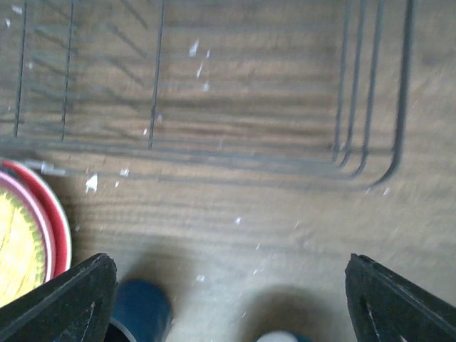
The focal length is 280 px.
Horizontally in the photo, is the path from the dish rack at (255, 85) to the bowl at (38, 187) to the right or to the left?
Left.

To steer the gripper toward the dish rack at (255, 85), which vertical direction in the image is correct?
Up.

